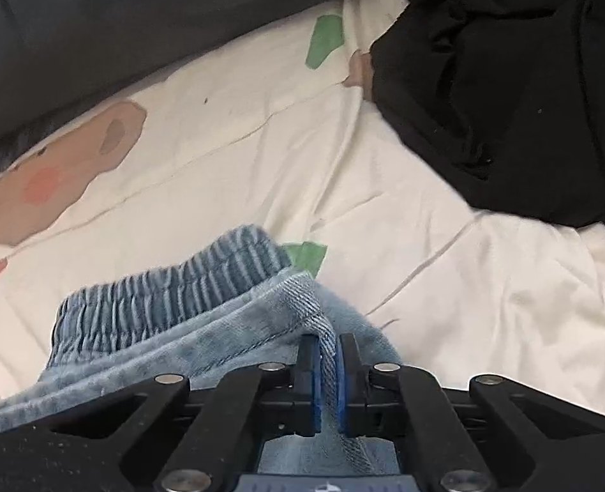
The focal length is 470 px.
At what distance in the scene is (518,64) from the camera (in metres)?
0.247

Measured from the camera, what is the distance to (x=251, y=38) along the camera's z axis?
37.0cm

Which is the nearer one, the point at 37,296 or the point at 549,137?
the point at 549,137

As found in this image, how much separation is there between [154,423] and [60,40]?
0.370 m

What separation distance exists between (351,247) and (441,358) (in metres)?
0.080

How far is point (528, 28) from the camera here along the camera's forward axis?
0.243 meters

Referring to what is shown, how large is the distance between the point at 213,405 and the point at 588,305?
8.66 inches

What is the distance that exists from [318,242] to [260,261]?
0.104 meters

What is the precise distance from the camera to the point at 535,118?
238mm

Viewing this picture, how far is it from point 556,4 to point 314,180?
191mm

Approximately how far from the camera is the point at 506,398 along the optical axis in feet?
0.261

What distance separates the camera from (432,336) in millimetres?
240

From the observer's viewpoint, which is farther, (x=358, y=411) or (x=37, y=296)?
(x=37, y=296)

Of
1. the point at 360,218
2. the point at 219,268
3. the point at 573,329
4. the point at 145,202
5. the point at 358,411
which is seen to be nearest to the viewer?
the point at 358,411

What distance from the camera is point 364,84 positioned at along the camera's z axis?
1.032 feet

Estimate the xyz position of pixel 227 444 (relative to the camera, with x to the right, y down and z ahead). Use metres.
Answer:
(-0.012, 0.030, 0.067)

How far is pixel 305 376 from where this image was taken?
0.102 metres

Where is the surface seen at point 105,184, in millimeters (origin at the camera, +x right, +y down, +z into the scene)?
(-154, -47, 347)

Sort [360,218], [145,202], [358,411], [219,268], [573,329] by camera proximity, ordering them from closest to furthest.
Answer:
[358,411] < [219,268] < [573,329] < [360,218] < [145,202]

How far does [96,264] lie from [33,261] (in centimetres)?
6.9

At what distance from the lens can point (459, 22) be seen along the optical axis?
269 millimetres

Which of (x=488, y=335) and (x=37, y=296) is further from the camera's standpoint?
(x=37, y=296)

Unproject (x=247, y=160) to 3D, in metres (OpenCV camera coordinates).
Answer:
(-0.038, -0.057, 0.317)
